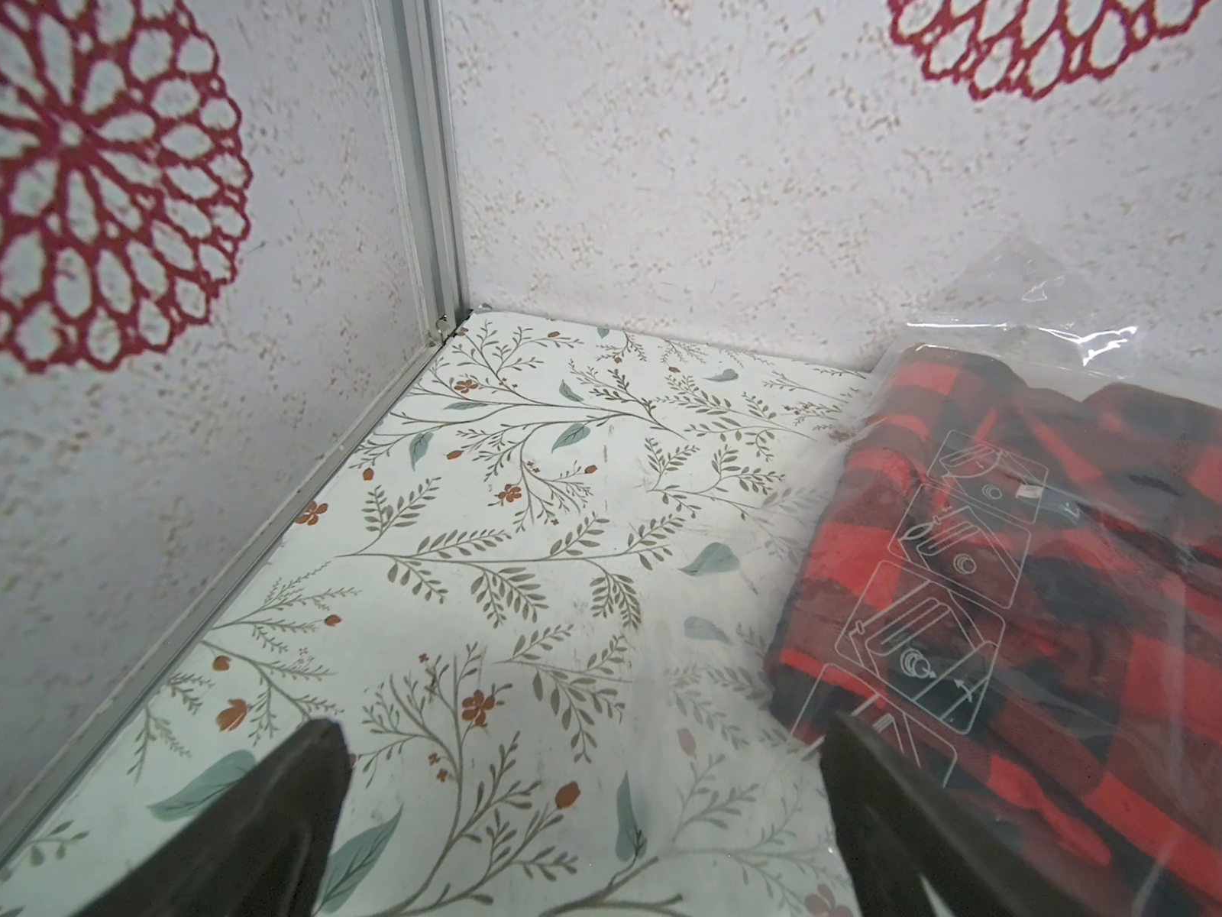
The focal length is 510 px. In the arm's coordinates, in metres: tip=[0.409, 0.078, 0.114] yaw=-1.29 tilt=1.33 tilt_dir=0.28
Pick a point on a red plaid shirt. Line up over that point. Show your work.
Red plaid shirt: pixel (1078, 600)
Going straight down, the gripper lands at: (591, 889)
Gap right in the image ≈ 0.202 m
Gap up in the image ≈ 0.085 m
Image right, in the arm's axes = (cos(yaw), sin(yaw)) = (cos(-1.29), sin(-1.29)) = (0.277, -0.961)
Image up, in the arm's axes = (-sin(yaw), cos(yaw)) = (0.961, 0.277)
Move = gap right × image right + gap up × image up = 0.202 × (0.277, -0.961) + 0.085 × (0.961, 0.277) = (0.138, -0.171) m
Goal = tip + move = (0.409, 0.078) + (0.138, -0.171) = (0.547, -0.093) m
Distance to move = √(0.138² + (-0.171)²) = 0.220 m
Lined up before the move (within 0.02 m)? 0.220 ≥ 0.02, so no
